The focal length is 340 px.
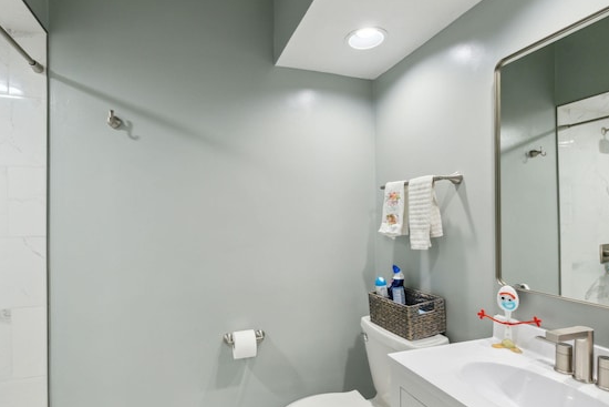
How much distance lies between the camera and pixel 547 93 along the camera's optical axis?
3.75 ft

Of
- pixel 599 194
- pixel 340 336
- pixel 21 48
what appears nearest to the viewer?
pixel 599 194

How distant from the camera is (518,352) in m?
1.12

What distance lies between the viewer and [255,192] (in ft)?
5.78

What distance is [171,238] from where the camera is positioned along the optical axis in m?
1.61

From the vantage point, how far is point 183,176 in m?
1.64

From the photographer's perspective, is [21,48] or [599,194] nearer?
[599,194]

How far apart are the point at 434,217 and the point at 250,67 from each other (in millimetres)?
1166

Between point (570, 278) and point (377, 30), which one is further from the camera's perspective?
point (377, 30)

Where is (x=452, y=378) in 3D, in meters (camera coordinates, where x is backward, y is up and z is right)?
(-0.93, -0.48, 0.40)

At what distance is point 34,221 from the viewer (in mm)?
1415

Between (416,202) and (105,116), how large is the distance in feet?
4.70

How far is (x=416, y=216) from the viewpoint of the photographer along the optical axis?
1.51m

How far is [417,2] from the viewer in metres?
1.35

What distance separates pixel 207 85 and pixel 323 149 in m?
0.68

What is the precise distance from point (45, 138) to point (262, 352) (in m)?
1.40

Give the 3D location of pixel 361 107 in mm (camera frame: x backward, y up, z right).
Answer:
(-2007, 555, 327)

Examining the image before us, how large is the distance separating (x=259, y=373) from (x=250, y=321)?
0.28 m

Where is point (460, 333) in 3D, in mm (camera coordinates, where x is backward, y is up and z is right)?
(-1424, -538, 644)

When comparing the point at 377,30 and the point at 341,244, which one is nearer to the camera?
the point at 377,30

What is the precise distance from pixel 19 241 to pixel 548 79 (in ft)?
6.76

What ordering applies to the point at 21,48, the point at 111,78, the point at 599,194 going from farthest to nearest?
the point at 111,78 → the point at 21,48 → the point at 599,194

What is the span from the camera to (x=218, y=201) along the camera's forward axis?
1696mm
